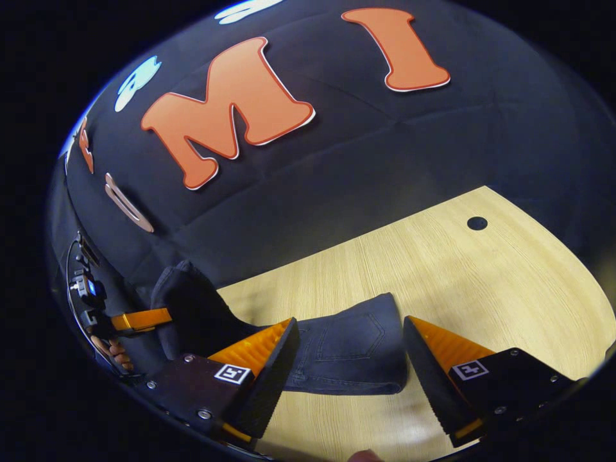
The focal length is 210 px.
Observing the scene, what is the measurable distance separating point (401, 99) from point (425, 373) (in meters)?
0.47

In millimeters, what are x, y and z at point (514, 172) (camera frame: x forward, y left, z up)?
(339, -581, 208)

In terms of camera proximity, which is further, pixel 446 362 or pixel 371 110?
pixel 371 110

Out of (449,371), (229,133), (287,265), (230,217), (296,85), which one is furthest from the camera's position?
(287,265)

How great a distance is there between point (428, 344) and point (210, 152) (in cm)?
50.6

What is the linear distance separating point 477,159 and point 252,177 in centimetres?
55.9

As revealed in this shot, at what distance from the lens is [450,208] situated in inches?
17.06

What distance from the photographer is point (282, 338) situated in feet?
0.39

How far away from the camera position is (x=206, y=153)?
396 mm

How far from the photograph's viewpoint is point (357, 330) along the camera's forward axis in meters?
0.31

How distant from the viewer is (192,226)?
55.7 centimetres

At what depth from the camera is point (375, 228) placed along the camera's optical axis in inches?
21.31

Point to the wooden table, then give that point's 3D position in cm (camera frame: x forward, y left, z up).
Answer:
(478, 283), at (25.8, -29.5, -10.6)

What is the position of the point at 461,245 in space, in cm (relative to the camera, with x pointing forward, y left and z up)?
(34.0, -31.6, -3.3)

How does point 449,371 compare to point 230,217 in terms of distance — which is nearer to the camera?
point 449,371

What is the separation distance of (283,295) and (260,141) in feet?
1.46

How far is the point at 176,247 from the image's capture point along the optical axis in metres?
0.63

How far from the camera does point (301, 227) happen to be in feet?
1.80
